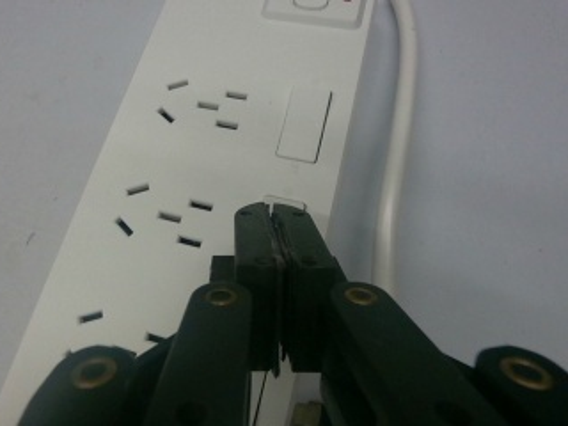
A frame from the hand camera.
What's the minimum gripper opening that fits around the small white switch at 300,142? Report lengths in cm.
1.4 centimeters.
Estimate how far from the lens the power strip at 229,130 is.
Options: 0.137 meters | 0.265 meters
0.137 meters
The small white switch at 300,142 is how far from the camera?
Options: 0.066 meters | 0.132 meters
0.132 meters
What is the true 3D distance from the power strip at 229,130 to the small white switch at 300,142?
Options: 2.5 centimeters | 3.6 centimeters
2.5 centimeters
